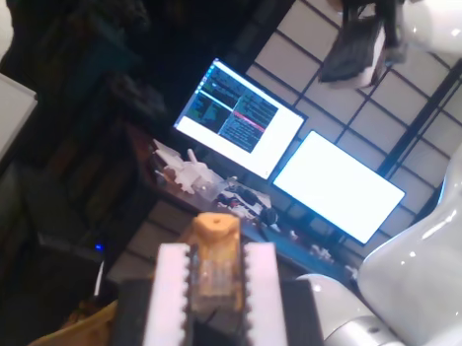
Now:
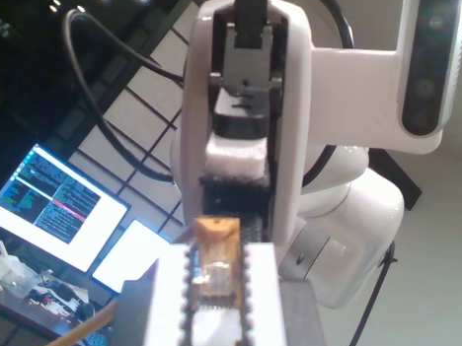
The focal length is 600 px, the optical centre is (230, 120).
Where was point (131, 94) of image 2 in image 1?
[304, 3]
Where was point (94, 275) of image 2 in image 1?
[274, 183]
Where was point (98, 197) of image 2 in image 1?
[275, 109]
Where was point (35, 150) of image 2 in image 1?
[215, 64]
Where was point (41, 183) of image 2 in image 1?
[223, 96]
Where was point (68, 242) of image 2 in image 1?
[250, 151]
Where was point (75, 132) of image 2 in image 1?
[251, 46]
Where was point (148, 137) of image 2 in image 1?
[322, 47]
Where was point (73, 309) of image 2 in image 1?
[257, 212]
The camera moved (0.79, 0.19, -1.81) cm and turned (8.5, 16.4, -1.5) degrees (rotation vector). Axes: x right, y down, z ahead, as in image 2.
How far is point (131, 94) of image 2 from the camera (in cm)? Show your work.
Same point in image 1: (304, 3)
Lens distortion: small
Without the rotation = (304, 3) rotated by (-8.5, -16.4, 1.5) degrees = (133, 93)
Parallax in x = 133 - 131 = 2 px, too small to triangulate
Estimated depth ≈ 337.7 cm
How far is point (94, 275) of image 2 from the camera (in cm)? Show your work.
Same point in image 1: (274, 183)
Lens distortion: small
Without the rotation = (274, 183) rotated by (-8.5, -16.4, 1.5) degrees = (96, 277)
Parallax in x = 96 - 94 = 2 px, too small to triangulate
Estimated depth ≈ 230.3 cm
